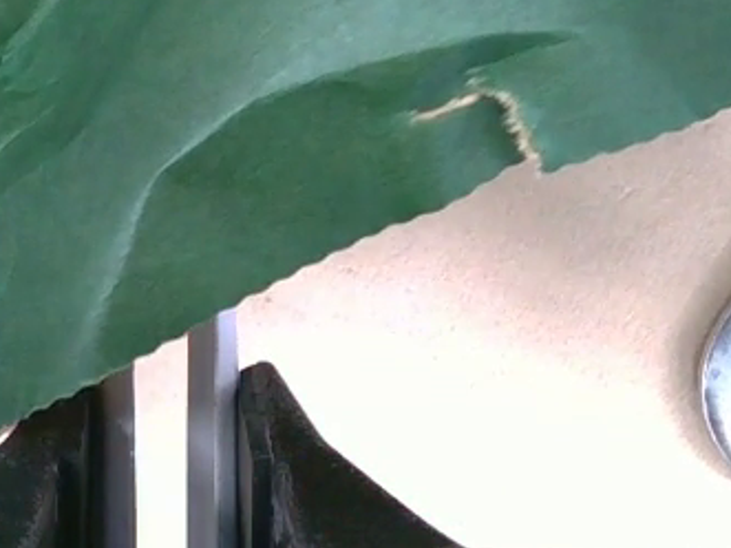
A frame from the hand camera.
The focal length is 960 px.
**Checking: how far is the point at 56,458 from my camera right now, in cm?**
9.7cm.

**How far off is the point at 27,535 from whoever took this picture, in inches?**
3.0in.

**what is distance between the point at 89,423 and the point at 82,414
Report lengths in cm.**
0.2cm.

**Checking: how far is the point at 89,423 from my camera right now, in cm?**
11.1cm.

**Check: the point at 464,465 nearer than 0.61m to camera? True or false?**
True.

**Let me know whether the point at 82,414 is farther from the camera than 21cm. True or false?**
False.

